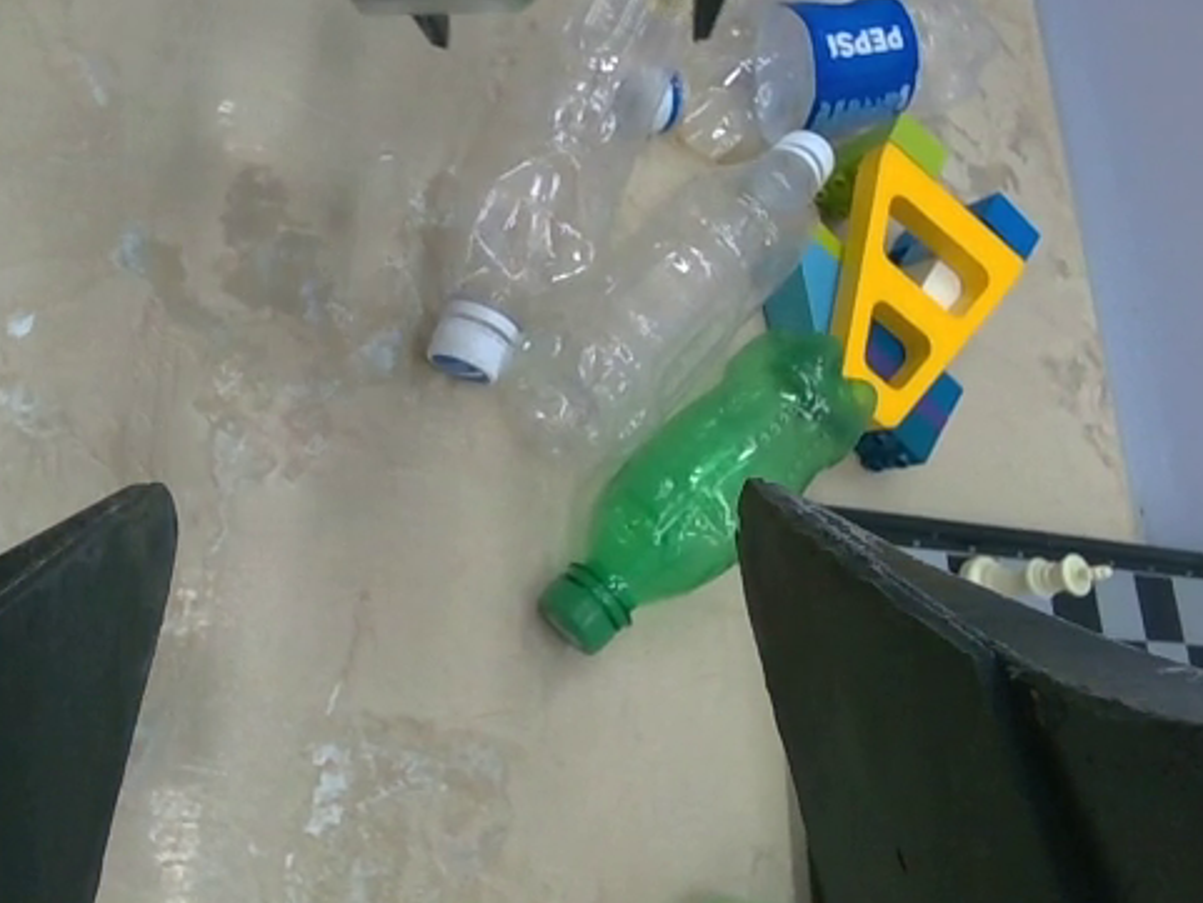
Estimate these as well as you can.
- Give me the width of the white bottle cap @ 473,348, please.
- About 3.1 centimetres
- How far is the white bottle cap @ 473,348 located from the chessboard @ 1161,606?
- About 41.7 centimetres
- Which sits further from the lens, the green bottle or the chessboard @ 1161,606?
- The chessboard
